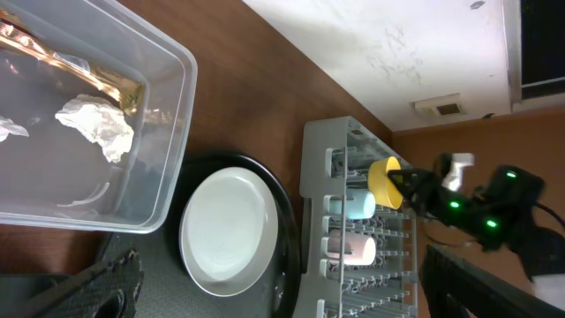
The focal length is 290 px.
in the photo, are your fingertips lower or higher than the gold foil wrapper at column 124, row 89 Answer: lower
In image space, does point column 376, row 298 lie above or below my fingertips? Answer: below
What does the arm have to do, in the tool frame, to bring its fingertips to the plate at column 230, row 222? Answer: left 8.2 cm; down 21.2 cm; forward 28.8 cm
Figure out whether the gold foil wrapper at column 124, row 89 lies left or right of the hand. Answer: left
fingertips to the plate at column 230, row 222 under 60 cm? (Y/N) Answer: Y
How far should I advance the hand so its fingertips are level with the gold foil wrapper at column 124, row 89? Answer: approx. 24.5 cm
